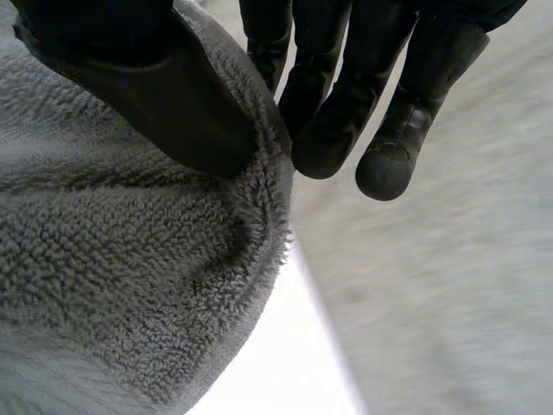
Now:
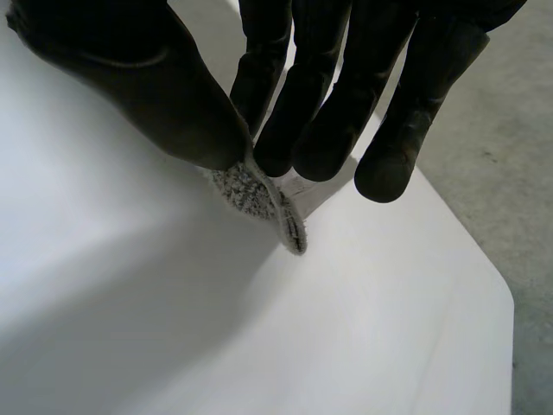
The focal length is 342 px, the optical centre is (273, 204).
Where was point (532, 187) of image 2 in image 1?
out of view
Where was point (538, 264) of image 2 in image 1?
out of view
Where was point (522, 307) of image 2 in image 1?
out of view
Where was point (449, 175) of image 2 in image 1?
out of view
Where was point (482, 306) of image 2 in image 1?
out of view
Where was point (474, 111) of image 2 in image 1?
[424, 365]
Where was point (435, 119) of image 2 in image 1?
[381, 355]
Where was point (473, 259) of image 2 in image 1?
out of view
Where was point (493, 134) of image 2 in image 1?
[441, 400]
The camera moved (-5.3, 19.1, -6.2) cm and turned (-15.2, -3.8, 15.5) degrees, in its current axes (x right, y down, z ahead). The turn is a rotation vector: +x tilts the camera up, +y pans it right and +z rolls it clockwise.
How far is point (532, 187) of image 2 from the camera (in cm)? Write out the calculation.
In image 1: out of view, so can't triangulate
Depth by eye ≈ 56.8 cm
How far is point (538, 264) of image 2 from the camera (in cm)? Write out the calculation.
In image 1: out of view, so can't triangulate
Depth by eye ≈ 59.4 cm
